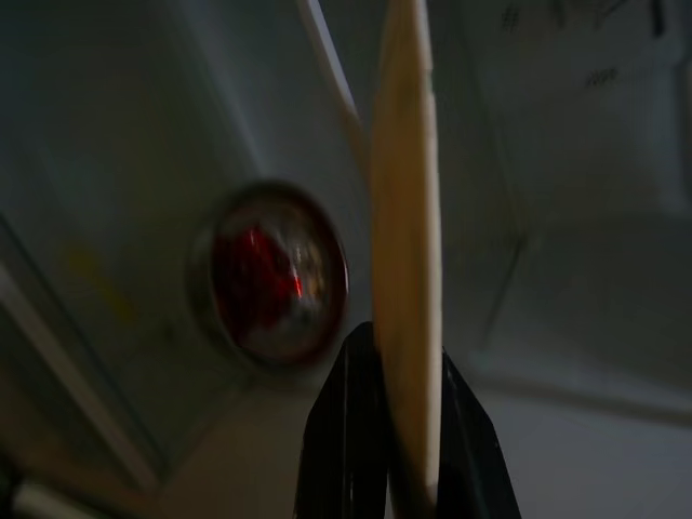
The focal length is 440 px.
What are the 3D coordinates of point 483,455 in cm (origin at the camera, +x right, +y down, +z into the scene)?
(2.1, 3.0, 6.5)

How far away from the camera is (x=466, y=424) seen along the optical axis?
0.068 m

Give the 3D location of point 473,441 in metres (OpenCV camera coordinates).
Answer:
(0.019, 0.028, 0.066)

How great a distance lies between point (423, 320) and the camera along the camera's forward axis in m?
0.061

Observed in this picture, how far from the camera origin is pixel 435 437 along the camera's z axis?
2.47 inches

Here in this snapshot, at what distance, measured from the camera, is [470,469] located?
63 millimetres

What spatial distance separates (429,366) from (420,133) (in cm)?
3.2

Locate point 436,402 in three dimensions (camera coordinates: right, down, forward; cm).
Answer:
(1.3, 2.1, 6.2)

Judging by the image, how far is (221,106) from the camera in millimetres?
449

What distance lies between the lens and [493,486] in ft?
0.205

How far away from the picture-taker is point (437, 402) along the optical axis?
0.062 meters

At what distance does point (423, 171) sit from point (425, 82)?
1.3 cm

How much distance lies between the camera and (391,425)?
2.77 inches

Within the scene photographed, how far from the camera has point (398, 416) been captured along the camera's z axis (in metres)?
0.070
